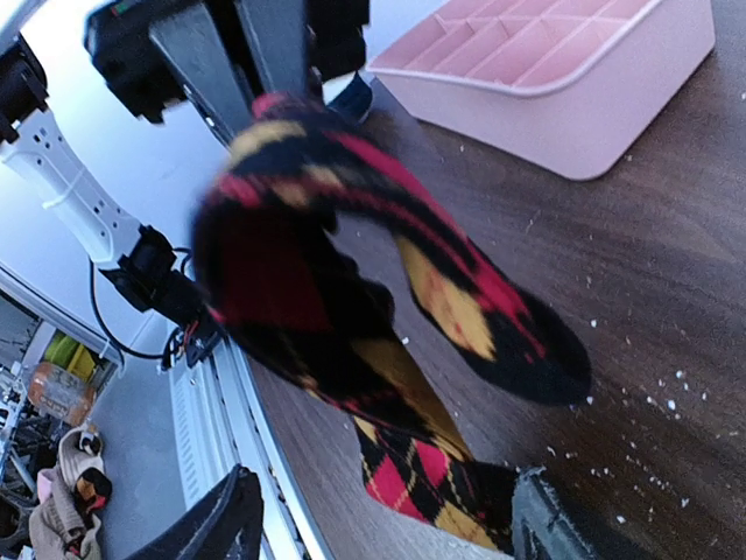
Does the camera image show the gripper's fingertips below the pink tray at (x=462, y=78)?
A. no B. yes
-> B.
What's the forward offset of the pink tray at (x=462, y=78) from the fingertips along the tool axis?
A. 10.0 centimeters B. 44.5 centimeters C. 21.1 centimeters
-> C.
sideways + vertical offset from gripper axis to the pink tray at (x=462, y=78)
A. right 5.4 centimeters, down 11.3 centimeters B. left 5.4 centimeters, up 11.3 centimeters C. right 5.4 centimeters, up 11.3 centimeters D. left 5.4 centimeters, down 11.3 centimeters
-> C.
